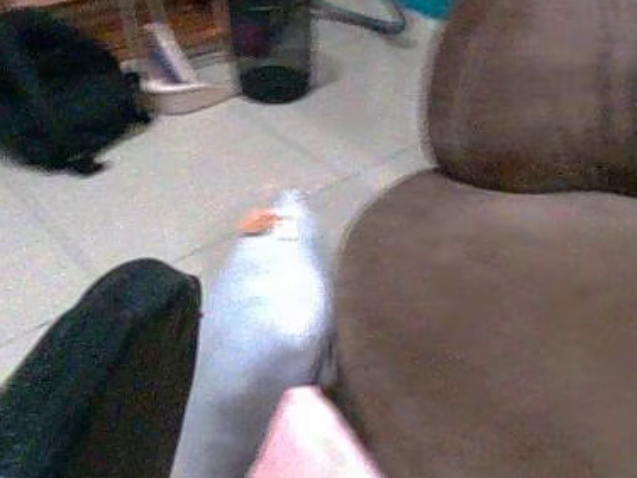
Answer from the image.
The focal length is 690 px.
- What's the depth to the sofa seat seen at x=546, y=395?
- The depth is 538 millimeters.
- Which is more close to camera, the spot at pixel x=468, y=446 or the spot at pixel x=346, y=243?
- The spot at pixel x=468, y=446, it seems.
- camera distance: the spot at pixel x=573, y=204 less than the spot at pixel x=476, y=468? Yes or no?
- No
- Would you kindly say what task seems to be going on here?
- The task isn't clear from this photo alone.
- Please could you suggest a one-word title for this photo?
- Indoors
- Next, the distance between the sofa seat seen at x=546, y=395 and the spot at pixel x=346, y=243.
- It comes to 298 millimeters.
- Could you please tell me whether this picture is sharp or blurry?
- The picture is blurry and grainy, with some overexposed areas.
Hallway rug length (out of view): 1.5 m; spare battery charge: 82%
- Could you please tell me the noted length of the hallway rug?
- 1.5 m
